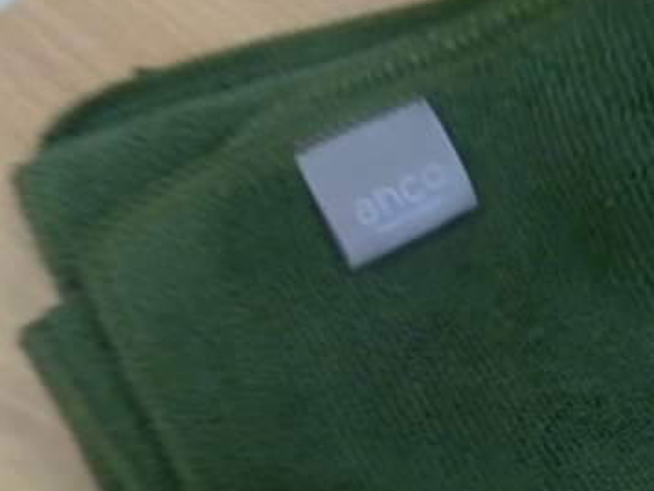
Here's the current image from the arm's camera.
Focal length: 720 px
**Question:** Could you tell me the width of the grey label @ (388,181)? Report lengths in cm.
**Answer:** I'd say 3.2 cm.

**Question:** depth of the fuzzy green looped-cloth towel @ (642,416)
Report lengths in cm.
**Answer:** 15.8 cm or so.

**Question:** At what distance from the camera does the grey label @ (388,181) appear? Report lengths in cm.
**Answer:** Roughly 15.3 cm.

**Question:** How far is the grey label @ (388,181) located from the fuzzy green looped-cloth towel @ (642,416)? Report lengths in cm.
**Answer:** I get 7.6 cm.

